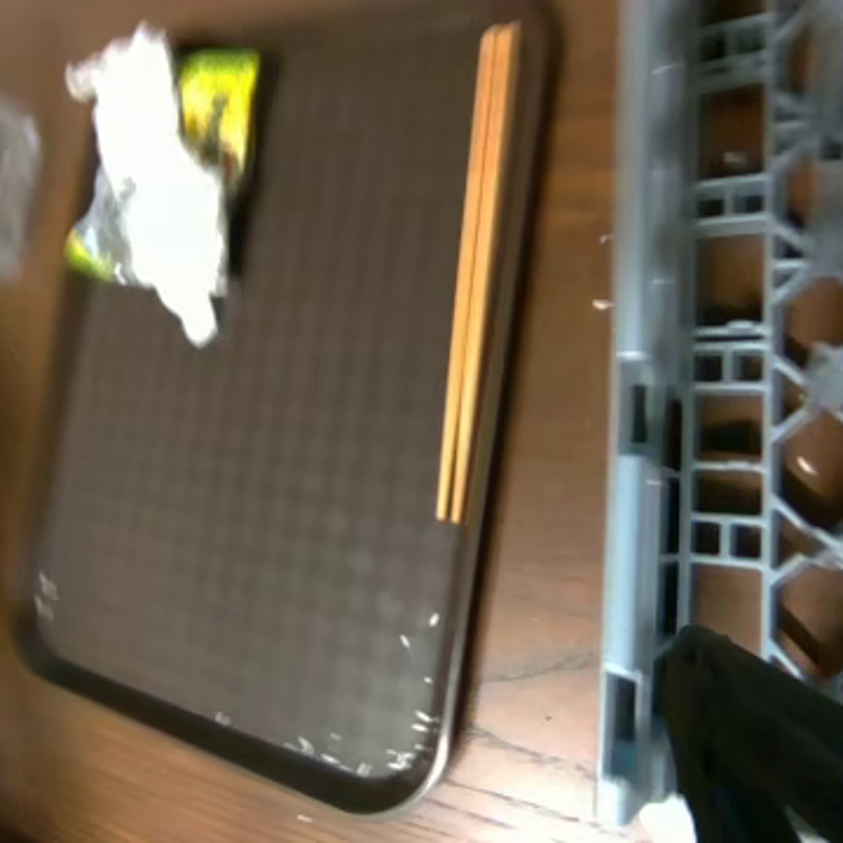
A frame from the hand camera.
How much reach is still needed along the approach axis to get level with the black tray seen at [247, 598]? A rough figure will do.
26 cm
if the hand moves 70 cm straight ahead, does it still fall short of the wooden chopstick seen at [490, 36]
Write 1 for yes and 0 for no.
0
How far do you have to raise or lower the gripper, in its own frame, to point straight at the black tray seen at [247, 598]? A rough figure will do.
Down: 19 cm
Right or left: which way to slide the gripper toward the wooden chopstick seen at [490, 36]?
Right
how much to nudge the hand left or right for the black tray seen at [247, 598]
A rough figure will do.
Left: 4 cm
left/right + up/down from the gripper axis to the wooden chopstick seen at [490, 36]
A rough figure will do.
Right: 9 cm / up: 9 cm
